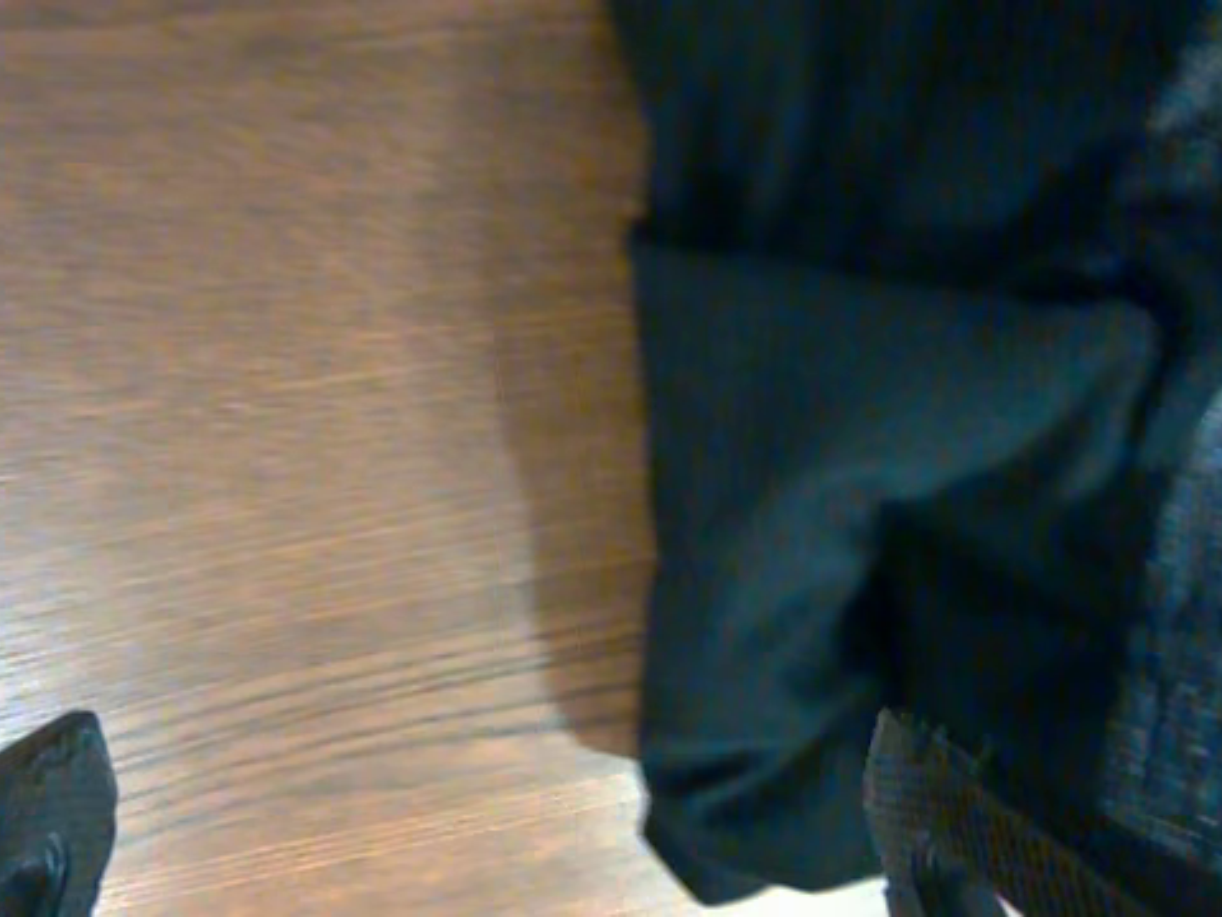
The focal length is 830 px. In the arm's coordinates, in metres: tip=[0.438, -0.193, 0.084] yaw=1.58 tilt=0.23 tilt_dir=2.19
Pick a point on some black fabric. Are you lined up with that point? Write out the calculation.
Black fabric: at (948, 334)
Where the gripper would land: (415, 481)
Gap right in the picture ≈ 0.078 m
Gap up in the picture ≈ 0.041 m
Picture right, in the arm's axes = (cos(yaw), sin(yaw)) = (cos(1.58), sin(1.58)) = (-0.009, 1.000)
Picture up, in the arm's axes = (-sin(yaw), cos(yaw)) = (-1.000, -0.009)
Move = gap right × picture right + gap up × picture up = 0.078 × (-0.009, 1.000) + 0.041 × (-1.000, -0.009) = (-0.042, 0.078) m
New position = tip + move = (0.438, -0.193) + (-0.042, 0.078) = (0.396, -0.115) m
Length of the move = √((-0.042)² + 0.078²) = 0.089 m
Lined up (within 0.02 m)? 0.089 ≥ 0.02, so no
